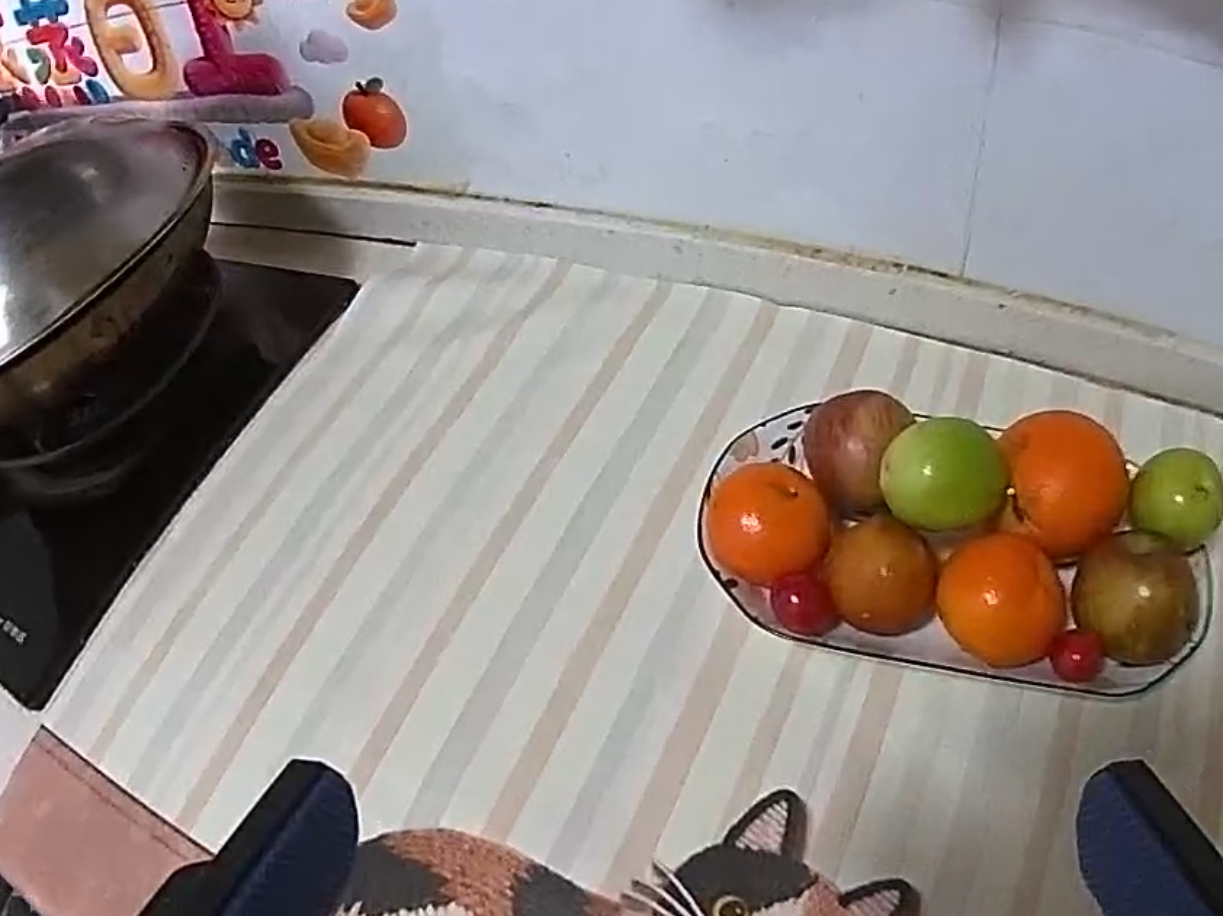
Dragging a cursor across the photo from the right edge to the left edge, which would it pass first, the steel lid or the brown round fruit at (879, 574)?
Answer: the brown round fruit
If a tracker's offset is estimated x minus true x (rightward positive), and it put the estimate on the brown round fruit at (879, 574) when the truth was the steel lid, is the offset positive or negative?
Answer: positive
